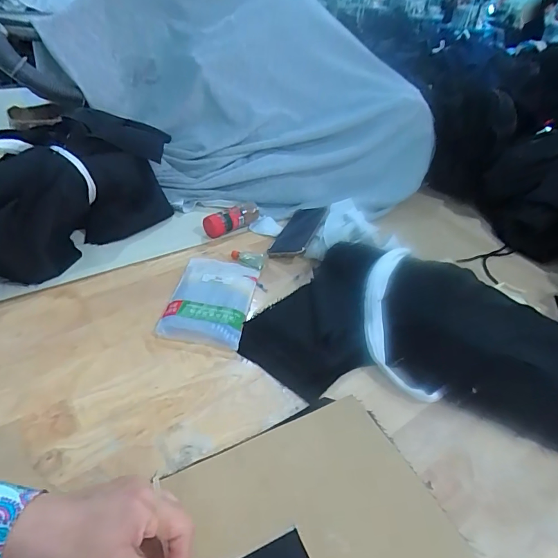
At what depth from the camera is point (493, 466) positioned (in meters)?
0.436

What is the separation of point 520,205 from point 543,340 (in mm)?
402

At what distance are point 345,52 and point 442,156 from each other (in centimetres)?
34.9

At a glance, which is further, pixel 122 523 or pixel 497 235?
pixel 497 235

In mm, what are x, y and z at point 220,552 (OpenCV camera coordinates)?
(-49, 229, 339)

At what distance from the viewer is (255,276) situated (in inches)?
25.45

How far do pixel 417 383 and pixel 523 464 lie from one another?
0.133 m

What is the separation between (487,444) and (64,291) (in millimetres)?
585

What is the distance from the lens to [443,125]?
1.007 metres

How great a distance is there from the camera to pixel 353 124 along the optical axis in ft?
2.810

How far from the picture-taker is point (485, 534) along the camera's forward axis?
37.8 cm

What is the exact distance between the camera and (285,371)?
507 mm

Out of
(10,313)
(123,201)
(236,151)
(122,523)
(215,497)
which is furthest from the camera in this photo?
(236,151)

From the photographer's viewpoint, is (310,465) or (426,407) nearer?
(310,465)

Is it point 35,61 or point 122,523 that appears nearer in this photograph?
point 122,523

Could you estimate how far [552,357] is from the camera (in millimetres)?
497

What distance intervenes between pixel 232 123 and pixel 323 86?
0.686 feet

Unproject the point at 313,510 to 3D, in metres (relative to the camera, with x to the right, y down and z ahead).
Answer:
(0.032, 0.213, 0.371)

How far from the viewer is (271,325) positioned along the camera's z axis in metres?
0.555

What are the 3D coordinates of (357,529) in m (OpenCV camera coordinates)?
(0.071, 0.227, 0.368)

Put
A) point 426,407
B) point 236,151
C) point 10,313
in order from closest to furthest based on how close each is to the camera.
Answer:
point 426,407 → point 10,313 → point 236,151

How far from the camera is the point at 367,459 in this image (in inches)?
16.35

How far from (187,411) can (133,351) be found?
0.387 ft
